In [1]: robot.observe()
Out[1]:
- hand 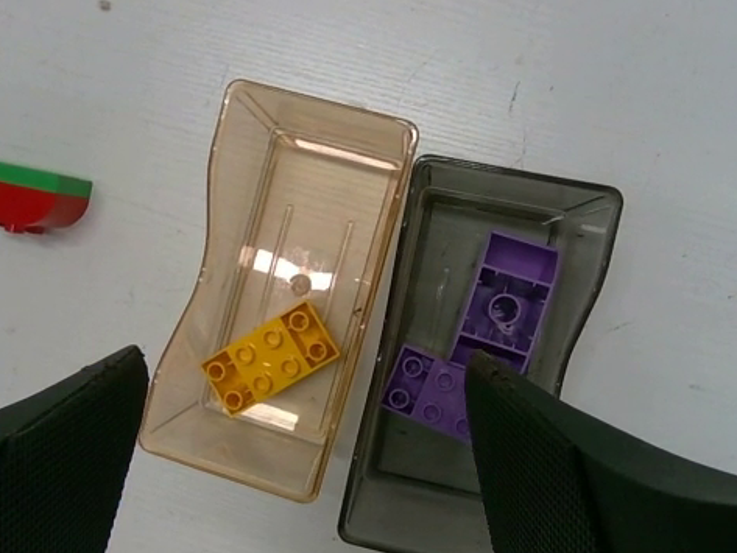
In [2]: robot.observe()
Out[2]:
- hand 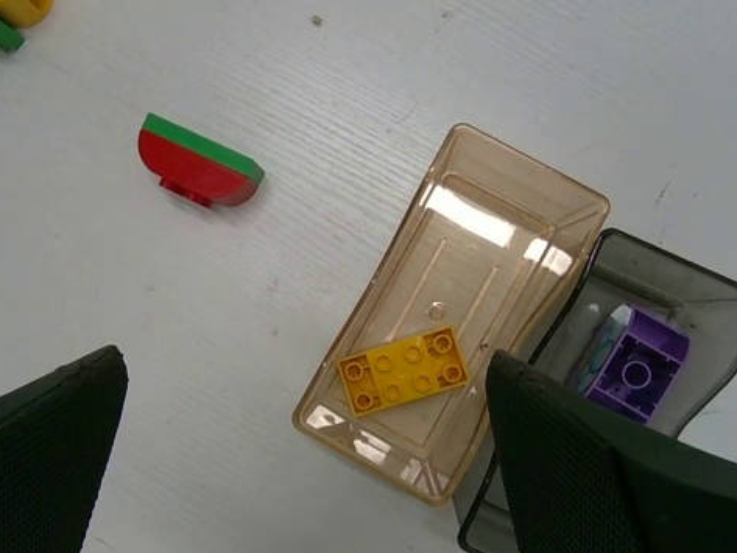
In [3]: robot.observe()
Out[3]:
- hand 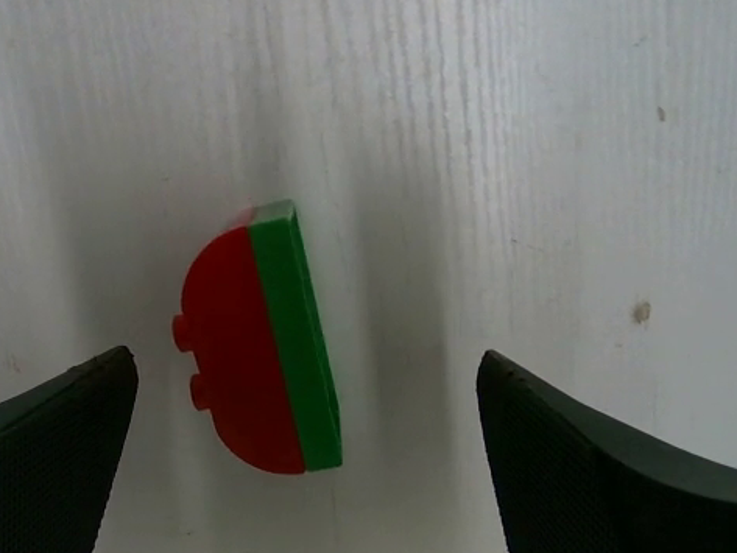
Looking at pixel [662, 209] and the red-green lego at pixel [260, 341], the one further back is pixel [662, 209].
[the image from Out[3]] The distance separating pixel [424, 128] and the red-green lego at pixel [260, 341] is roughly 7.1 centimeters.
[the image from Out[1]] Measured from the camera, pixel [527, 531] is 10.4 centimeters away.
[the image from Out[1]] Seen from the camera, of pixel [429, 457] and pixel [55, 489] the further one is pixel [429, 457].
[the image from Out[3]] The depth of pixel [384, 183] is 16.5 centimeters.
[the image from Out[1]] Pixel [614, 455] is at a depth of 8.6 centimeters.
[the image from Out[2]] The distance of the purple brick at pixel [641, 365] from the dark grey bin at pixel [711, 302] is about 5.1 centimeters.
